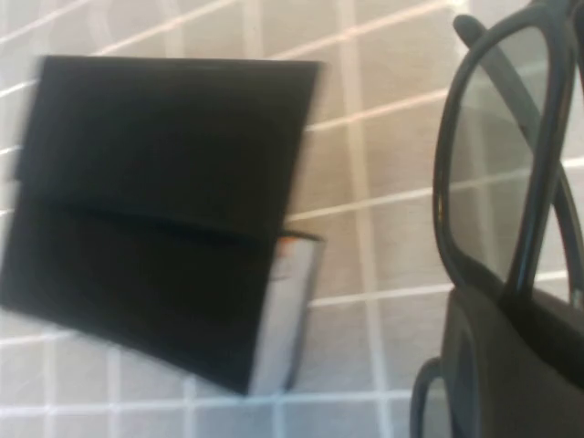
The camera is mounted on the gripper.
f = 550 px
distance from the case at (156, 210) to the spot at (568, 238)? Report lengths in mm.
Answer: 165 millimeters
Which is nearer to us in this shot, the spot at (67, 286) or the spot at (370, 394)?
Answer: The spot at (370, 394)
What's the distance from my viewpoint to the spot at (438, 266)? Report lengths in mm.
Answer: 217 millimeters
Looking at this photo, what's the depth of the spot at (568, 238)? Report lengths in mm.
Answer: 197 millimeters
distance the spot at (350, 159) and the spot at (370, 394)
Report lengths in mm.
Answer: 100 millimeters
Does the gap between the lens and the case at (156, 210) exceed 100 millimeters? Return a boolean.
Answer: True
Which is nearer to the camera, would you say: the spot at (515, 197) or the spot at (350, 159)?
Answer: The spot at (515, 197)
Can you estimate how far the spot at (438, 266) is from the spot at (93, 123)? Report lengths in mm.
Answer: 175 millimeters
